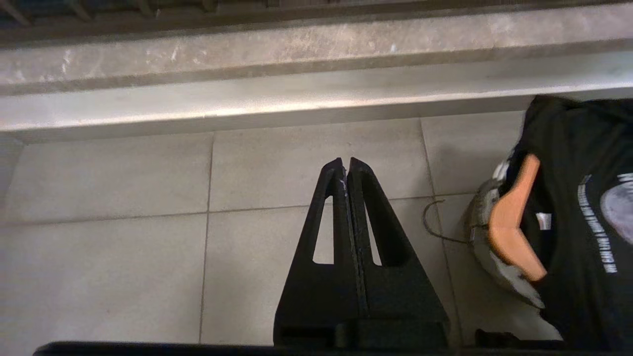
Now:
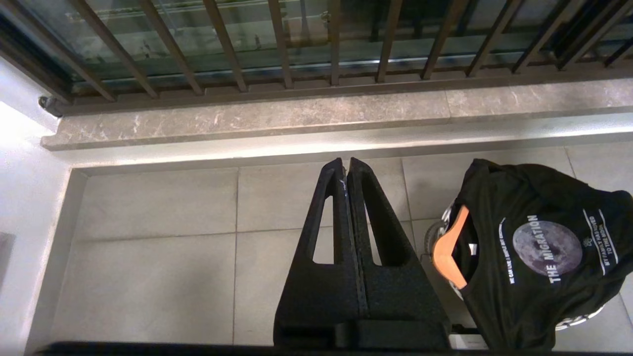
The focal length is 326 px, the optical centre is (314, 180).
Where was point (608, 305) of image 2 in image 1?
out of view
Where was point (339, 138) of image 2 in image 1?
[341, 86]
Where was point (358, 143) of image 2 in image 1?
[365, 95]
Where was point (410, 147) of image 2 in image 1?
[433, 101]
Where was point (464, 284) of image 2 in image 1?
[542, 271]
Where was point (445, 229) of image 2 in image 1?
[500, 192]
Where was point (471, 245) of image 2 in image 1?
[540, 215]
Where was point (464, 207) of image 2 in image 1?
[531, 157]
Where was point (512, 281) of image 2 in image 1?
[612, 268]
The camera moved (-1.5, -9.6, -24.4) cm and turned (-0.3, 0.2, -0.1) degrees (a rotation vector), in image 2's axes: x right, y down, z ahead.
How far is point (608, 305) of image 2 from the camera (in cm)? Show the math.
Same point in image 1: out of view, so can't triangulate
Depth ≈ 97.8 cm
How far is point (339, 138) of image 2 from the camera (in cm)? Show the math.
Same point in image 1: (341, 86)
Lens distortion: small
Corrected for the turn = (341, 86) rotated by (0.3, -0.2, 0.1) degrees = (340, 84)
Shift in y = 84 - 138 = -54 px
Pixels from centre = 84 - 180 = -96 px
Depth = (focal length · move down - pixels from centre · move ahead) / shift = (326 · (-9.6) - (-96) · (-24.4)) / (-54) = (-3129.6 - 2342.4) / (-54) = -5472 / (-54) = 101.3 cm
